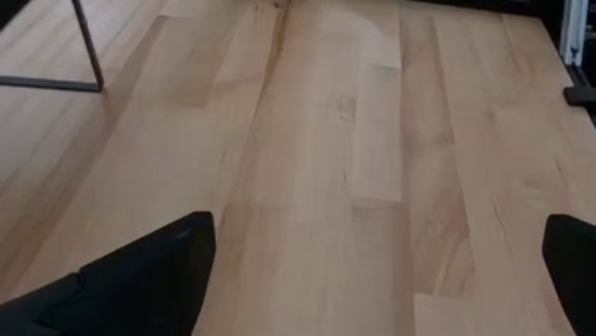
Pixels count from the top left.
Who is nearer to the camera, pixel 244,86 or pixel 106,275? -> Pixel 106,275
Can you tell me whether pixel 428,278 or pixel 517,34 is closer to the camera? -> Pixel 428,278
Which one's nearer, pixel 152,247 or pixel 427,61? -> Pixel 152,247
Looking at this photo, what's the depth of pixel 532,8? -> 61.1 centimeters
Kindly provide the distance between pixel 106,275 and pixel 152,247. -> 1.2 centimeters
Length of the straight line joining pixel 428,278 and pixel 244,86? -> 25.5 centimeters
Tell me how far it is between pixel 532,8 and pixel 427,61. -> 21.4 centimeters
